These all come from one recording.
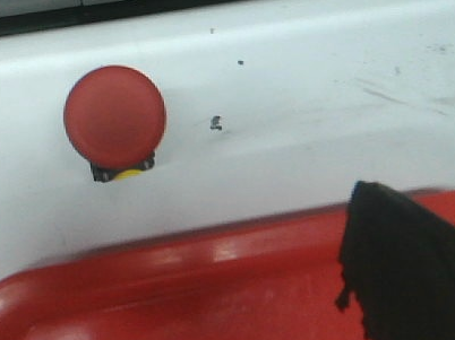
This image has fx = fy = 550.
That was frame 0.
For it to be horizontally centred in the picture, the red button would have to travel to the right.
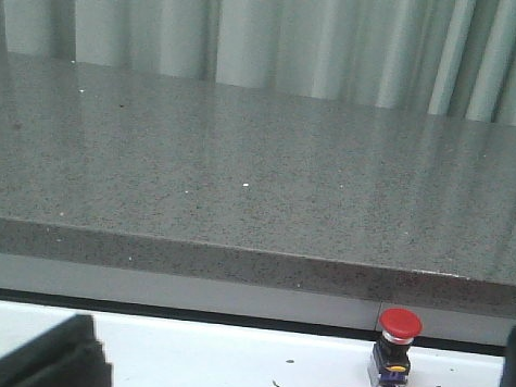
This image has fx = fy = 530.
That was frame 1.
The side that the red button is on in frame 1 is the right.
